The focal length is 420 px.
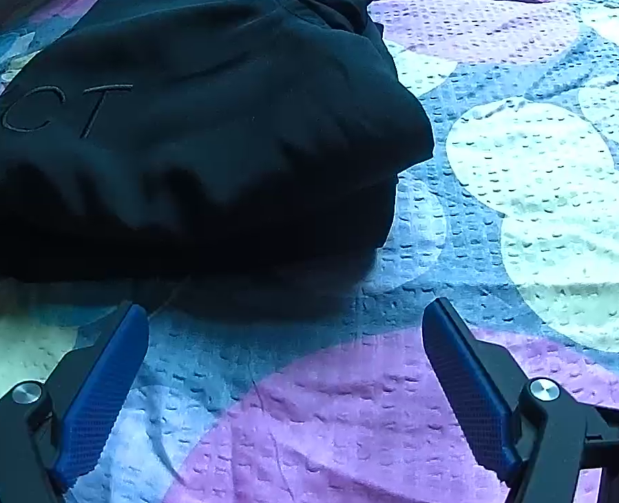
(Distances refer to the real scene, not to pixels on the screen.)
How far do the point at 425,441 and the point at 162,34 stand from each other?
0.747 feet

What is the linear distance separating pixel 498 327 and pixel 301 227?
0.09 meters

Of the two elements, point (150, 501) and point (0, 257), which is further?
point (0, 257)

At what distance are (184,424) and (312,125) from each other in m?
0.12

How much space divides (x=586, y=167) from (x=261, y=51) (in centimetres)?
17.5

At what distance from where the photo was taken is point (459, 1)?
29.5 cm

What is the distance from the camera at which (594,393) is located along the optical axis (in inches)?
4.77

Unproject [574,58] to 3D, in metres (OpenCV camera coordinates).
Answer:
(0.195, -0.131, 0.240)

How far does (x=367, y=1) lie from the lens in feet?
0.67

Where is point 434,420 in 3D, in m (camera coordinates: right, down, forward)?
(0.042, 0.057, 0.130)

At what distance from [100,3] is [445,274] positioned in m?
0.31

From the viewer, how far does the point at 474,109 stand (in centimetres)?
22.1

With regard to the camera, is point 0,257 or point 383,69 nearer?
point 383,69

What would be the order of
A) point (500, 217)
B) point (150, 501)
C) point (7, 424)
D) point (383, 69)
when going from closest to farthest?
point (7, 424) < point (150, 501) < point (383, 69) < point (500, 217)

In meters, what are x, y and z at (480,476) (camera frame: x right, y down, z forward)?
(0.055, 0.073, 0.115)

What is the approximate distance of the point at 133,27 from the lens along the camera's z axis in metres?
0.20

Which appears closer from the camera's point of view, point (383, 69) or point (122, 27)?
point (383, 69)

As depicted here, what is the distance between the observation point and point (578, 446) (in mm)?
60

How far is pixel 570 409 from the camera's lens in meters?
0.07

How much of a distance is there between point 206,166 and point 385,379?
101 millimetres

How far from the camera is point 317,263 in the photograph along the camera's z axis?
7.03 inches

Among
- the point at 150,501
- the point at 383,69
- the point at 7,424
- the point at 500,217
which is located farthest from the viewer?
the point at 500,217

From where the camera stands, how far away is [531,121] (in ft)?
0.69
